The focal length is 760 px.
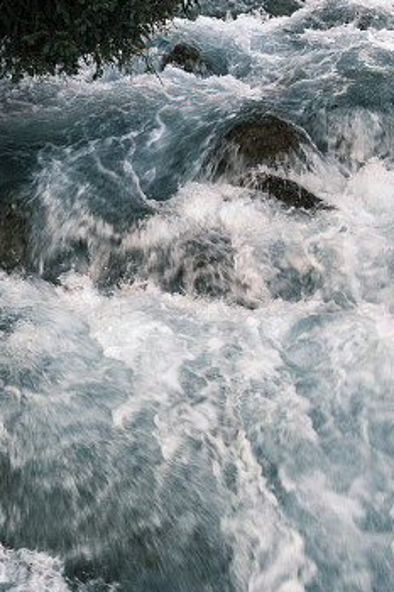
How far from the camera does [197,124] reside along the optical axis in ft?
23.0

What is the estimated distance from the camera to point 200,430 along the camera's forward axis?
4.33 m

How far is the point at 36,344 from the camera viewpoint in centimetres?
490

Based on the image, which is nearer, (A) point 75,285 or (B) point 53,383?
(B) point 53,383

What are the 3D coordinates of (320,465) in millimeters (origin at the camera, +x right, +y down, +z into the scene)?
(687, 938, 4178)

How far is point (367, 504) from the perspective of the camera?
13.0 feet

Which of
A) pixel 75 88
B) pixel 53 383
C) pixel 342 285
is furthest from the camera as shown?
pixel 75 88

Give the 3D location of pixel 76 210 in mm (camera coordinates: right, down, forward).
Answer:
(-950, -684, 6066)

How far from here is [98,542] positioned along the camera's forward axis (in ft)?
12.5

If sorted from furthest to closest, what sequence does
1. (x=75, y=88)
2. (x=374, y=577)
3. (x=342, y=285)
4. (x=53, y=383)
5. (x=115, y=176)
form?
(x=75, y=88) → (x=115, y=176) → (x=342, y=285) → (x=53, y=383) → (x=374, y=577)

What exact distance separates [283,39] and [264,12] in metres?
0.84

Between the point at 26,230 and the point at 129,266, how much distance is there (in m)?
0.89

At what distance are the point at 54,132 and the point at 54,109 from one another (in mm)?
501

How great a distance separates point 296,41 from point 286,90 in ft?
4.79

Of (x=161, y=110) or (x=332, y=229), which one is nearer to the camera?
(x=332, y=229)

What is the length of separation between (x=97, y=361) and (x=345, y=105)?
12.4 ft

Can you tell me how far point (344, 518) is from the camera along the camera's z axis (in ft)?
12.8

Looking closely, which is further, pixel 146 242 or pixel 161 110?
pixel 161 110

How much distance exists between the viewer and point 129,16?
530 centimetres

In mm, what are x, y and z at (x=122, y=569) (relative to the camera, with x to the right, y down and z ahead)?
(-354, 1316, 3708)

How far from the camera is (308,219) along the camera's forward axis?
19.6 feet

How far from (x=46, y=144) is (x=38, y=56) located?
1.52 m

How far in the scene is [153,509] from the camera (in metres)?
3.91
